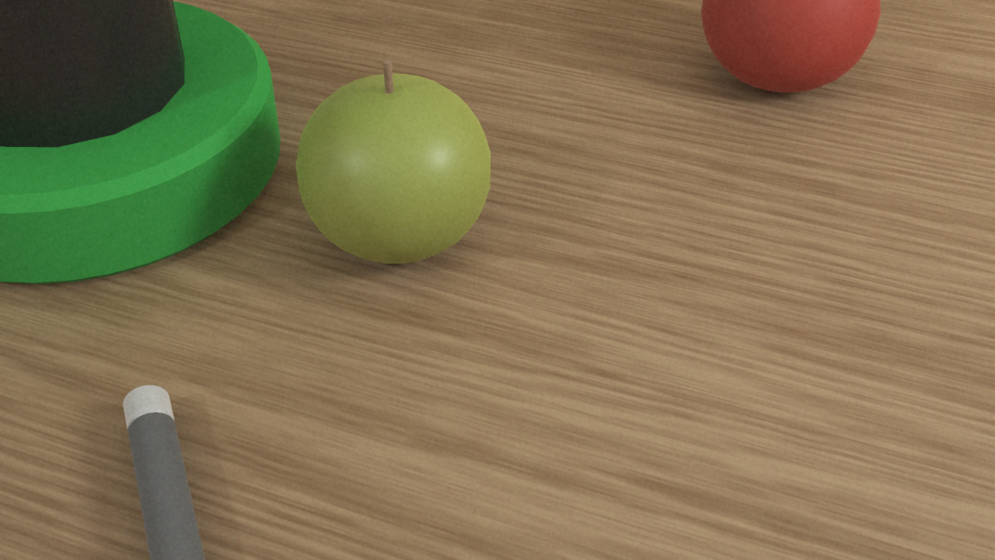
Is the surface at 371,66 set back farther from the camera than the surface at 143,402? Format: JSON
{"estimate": true}

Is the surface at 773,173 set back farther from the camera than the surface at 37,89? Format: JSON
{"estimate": true}

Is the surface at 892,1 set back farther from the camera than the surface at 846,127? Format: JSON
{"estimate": true}

